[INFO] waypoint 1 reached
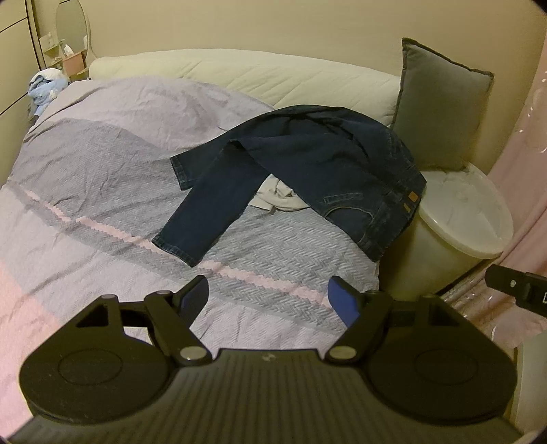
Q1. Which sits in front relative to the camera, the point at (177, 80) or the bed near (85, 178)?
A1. bed near (85, 178)

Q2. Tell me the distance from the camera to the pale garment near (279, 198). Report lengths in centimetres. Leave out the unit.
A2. 56.0

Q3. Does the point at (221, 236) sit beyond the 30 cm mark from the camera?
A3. Yes.

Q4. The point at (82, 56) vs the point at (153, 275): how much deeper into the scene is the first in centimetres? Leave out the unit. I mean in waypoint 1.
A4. 54.7

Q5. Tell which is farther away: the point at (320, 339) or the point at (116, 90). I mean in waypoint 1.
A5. point at (116, 90)

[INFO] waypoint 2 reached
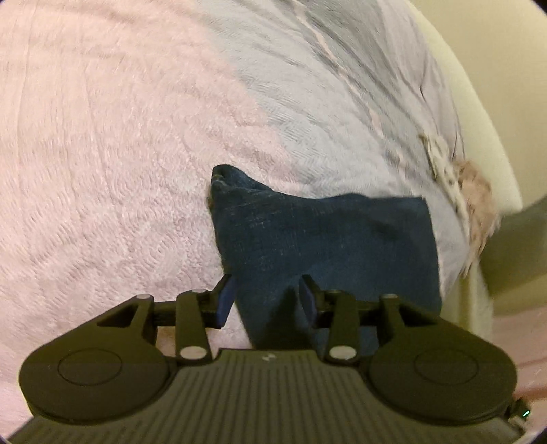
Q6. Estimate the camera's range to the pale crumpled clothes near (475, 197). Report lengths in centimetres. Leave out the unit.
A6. 57.2

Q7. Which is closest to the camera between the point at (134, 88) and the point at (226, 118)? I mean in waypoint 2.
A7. point at (134, 88)

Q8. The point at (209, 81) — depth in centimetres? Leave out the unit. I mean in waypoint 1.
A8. 74.1

